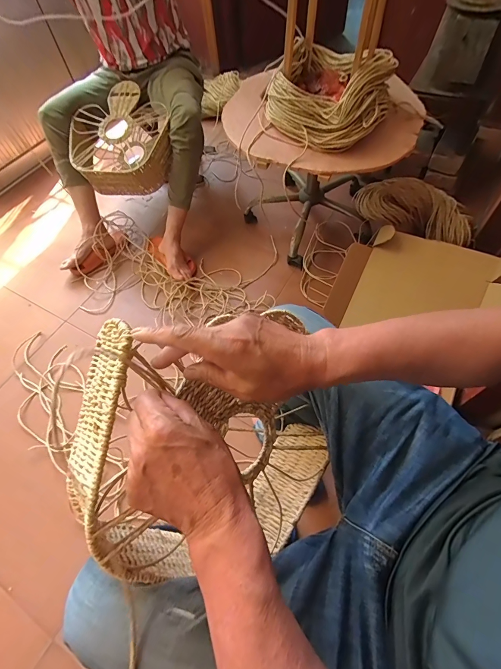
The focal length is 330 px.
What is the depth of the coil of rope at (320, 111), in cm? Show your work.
Edge pixels: (266, 100), (390, 100)
Real size ≈ 32.9 cm
Apparent size = 390 - 266 = 124 px
Distance = focal length × real size / apparent size = 330 × 32.9 / 124 = 87.6 cm
